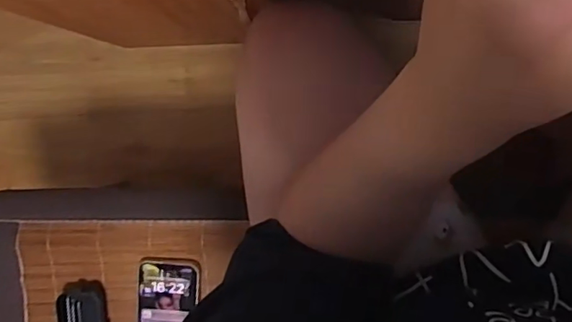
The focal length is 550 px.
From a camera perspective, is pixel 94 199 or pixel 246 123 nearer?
pixel 246 123

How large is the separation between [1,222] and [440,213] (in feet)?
1.679

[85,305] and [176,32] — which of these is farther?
[176,32]

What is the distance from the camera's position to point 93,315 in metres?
0.667

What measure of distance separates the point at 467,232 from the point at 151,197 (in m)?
0.442

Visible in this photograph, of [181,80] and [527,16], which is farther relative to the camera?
[181,80]

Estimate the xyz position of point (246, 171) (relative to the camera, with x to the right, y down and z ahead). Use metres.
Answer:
(-0.037, 0.010, 0.516)

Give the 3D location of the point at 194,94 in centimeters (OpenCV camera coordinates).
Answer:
(-17.7, -12.9, 106.4)

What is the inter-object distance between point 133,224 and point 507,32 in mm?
546

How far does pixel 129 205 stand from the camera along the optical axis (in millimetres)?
756

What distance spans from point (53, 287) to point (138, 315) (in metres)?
0.110

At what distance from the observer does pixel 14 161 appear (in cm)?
146.2

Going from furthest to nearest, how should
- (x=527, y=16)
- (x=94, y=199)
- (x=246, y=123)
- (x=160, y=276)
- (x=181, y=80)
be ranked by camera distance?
1. (x=181, y=80)
2. (x=94, y=199)
3. (x=160, y=276)
4. (x=246, y=123)
5. (x=527, y=16)

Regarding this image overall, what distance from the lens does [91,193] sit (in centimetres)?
71.8

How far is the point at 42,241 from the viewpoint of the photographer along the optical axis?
0.660 m

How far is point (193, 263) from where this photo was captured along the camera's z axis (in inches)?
25.58

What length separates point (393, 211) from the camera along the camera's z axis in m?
0.329

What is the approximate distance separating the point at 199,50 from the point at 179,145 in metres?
0.194

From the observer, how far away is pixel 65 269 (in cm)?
67.3

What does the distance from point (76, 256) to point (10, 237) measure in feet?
0.266

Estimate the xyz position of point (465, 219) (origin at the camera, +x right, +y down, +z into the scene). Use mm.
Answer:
(177, 58, 536)

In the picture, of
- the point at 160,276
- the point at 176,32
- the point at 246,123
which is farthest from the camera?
the point at 176,32

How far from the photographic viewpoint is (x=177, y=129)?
1085 mm
